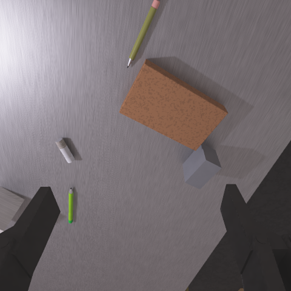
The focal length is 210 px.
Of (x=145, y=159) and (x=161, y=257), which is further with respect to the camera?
(x=161, y=257)

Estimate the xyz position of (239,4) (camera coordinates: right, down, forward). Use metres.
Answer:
(0.120, -0.181, 0.269)

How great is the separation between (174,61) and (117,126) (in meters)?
0.147

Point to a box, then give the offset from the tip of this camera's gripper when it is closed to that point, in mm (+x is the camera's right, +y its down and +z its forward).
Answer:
(171,106), offset (44, -92, 194)

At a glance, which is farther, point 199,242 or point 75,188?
point 199,242

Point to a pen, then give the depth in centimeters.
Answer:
(144, 31), 28.8 centimeters

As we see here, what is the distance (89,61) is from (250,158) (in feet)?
1.100

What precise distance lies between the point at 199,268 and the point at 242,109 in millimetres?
547

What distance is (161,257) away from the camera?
0.640m

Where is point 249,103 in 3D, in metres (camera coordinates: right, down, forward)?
(0.171, -0.070, 0.345)

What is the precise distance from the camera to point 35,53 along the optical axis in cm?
32.3

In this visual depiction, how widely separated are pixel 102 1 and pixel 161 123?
183mm

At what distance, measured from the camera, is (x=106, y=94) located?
35.3cm

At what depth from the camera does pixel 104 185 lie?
1.558 feet

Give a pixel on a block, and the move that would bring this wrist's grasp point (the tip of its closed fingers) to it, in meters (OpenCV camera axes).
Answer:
[201,166], offset (0.098, 0.003, 0.229)

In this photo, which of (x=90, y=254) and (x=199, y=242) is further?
(x=90, y=254)

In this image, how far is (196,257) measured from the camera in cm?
63.0

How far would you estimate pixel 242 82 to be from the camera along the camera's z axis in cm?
32.6

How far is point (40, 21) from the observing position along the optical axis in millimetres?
298

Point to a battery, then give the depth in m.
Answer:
[65, 149], 0.407 m

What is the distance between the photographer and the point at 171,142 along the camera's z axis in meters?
0.398
